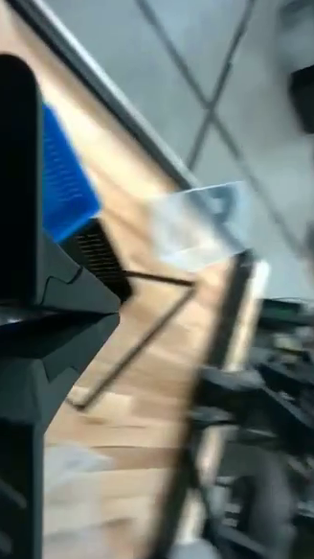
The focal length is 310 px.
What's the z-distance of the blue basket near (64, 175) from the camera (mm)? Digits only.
355
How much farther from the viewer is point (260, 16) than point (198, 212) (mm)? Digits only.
1913
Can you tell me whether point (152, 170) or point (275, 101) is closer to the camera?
point (152, 170)
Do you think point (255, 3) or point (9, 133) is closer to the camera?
point (9, 133)
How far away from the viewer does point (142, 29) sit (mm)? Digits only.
1694
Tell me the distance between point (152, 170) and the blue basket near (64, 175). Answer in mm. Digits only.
244
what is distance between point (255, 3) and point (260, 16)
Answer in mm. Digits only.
112
